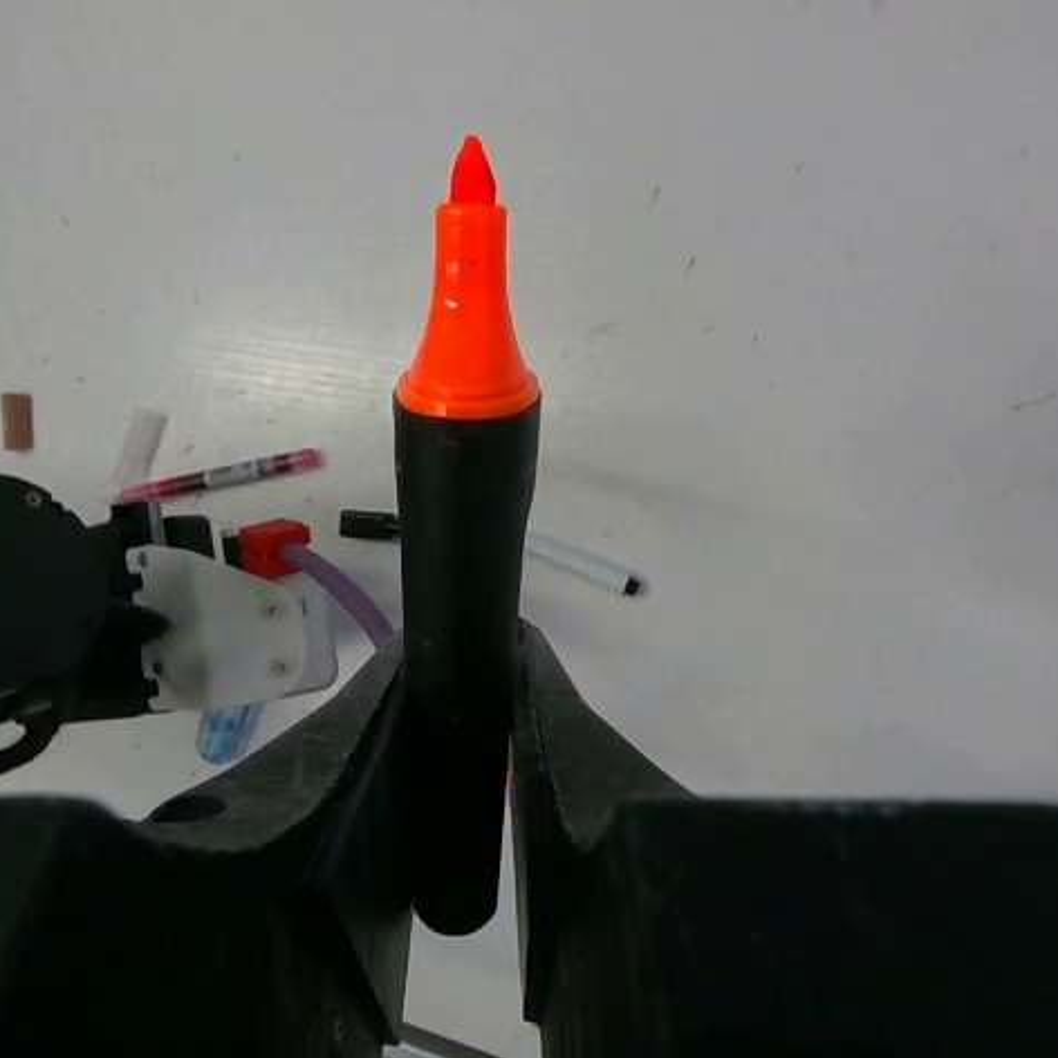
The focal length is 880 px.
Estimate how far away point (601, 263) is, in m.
0.399
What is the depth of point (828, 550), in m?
0.372
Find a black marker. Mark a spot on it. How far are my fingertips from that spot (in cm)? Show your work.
Where the fingertips would meet: at (467, 642), depth ≈ 14.9 cm
Black marker: at (462, 561), depth ≈ 10.2 cm
Forward = object depth - fingertip depth = 10.2 - 14.9 = -4.7 cm
Right of the fingertips ≈ 0.1 cm
Down from the fingertips ≈ -1.5 cm
Total distance = √(forward² + right² + down²) = √((-4.7)² + 0.1² + (-1.5)²) = 4.9 cm
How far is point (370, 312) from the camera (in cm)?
42.8
